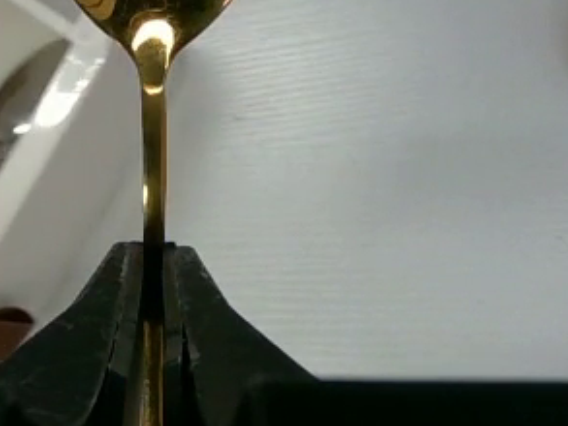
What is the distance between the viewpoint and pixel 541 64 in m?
0.296

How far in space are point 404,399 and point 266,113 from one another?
283 millimetres

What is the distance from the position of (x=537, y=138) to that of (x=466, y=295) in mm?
63

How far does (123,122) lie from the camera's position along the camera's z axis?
30.2 cm

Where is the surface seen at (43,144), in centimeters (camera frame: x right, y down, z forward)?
(-8.2, -2.3, 25.2)

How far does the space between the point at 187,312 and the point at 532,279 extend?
0.219m

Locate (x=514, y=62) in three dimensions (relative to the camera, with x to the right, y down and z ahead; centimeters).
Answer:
(8.4, -5.6, 29.8)

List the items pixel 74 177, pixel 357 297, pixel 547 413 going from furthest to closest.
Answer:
pixel 357 297
pixel 74 177
pixel 547 413

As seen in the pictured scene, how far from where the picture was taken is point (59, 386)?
0.256 feet

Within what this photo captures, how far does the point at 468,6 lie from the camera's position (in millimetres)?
301

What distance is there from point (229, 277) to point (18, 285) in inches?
3.36

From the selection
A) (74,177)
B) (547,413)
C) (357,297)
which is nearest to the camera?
(547,413)

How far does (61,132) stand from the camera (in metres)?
0.252

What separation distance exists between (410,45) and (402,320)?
4.16 inches

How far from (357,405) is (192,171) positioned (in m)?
0.289

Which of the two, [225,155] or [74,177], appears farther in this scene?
[225,155]

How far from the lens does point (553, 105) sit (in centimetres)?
29.6

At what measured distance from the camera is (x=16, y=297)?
0.299 meters

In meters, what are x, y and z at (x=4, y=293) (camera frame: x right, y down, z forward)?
(-0.108, 0.032, 0.287)

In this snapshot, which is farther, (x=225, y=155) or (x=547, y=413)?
(x=225, y=155)

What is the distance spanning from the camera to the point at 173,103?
0.321 meters

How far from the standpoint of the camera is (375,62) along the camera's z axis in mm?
307
